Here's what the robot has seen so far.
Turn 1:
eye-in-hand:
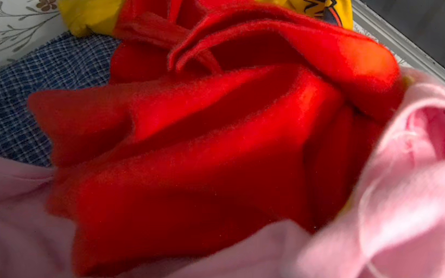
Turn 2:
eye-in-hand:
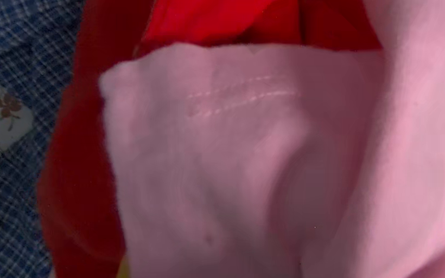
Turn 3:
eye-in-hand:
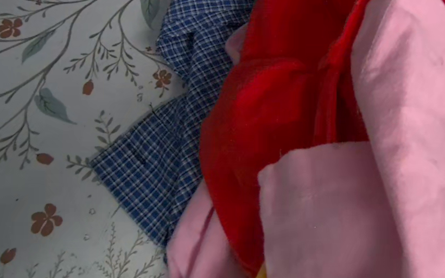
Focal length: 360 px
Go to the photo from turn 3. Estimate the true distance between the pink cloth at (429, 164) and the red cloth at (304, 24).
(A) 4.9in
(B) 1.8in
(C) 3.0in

A

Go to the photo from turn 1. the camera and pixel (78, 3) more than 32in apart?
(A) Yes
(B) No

B

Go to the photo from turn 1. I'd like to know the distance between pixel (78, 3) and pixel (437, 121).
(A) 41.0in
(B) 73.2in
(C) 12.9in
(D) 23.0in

C

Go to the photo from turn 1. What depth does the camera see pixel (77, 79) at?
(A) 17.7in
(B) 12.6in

B

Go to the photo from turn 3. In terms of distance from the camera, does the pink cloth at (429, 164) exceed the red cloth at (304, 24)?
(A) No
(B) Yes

A

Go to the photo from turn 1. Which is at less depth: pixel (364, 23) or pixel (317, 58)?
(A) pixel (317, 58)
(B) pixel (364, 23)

A

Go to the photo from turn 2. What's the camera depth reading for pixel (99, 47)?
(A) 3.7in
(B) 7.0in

B

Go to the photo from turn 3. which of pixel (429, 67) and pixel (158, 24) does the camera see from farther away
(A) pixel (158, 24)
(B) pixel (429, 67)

A

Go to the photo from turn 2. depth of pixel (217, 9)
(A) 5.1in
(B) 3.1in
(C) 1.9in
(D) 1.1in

A

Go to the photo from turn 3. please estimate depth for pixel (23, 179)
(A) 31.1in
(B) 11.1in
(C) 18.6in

B

